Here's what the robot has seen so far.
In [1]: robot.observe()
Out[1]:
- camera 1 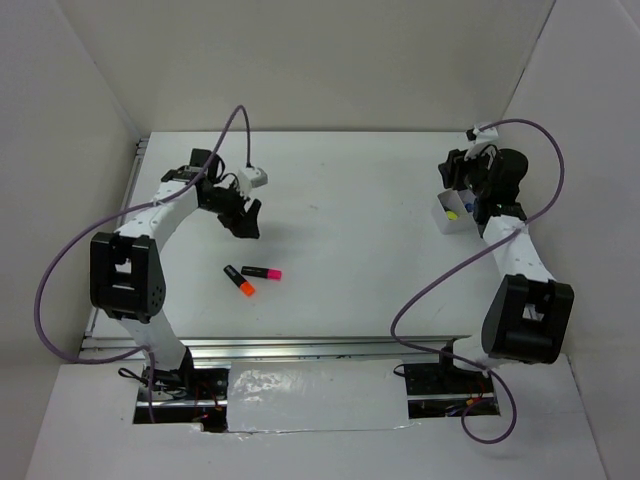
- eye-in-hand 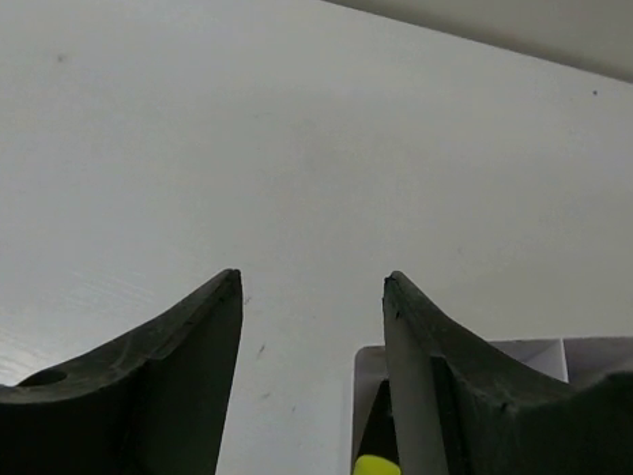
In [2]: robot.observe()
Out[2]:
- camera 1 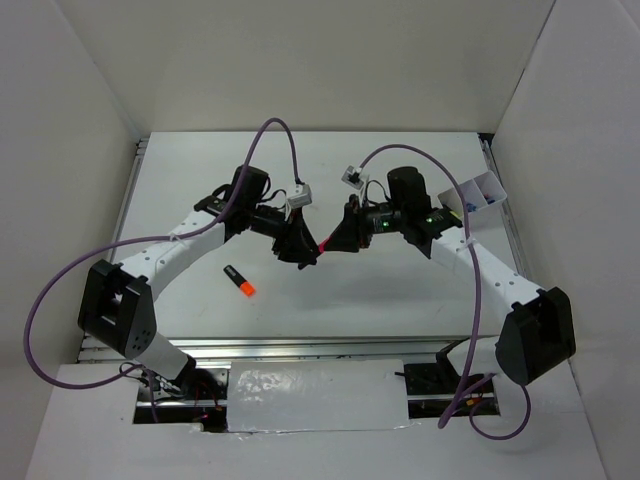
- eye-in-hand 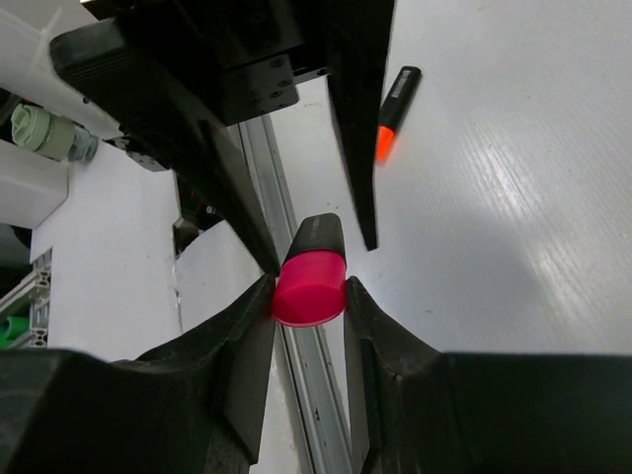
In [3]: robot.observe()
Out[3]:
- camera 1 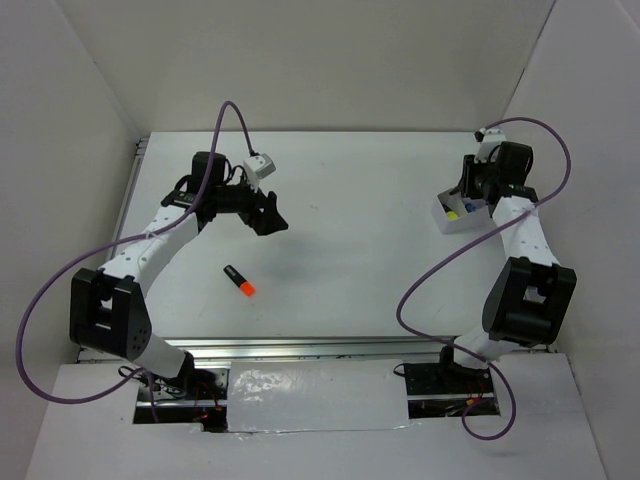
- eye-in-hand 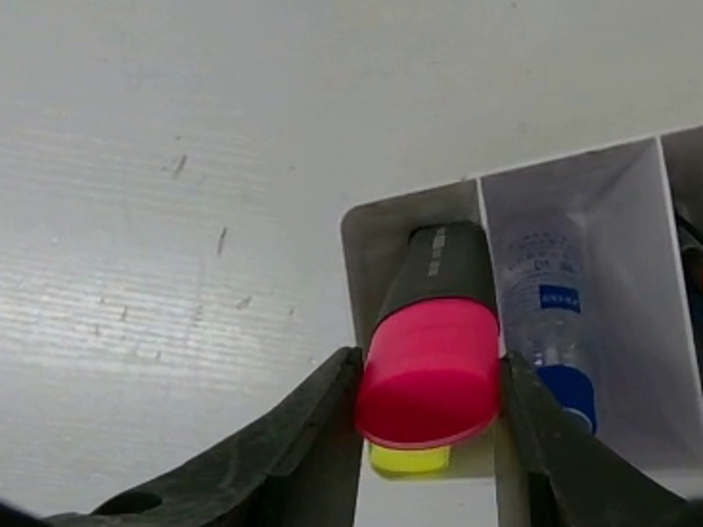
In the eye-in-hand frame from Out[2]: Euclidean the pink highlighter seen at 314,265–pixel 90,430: 10.7 centimeters.
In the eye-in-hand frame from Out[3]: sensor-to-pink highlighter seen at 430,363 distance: 13.3 centimeters.
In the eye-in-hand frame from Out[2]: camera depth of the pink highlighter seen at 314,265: 14.1 centimeters.
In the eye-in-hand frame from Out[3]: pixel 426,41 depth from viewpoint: 32.7 centimeters.
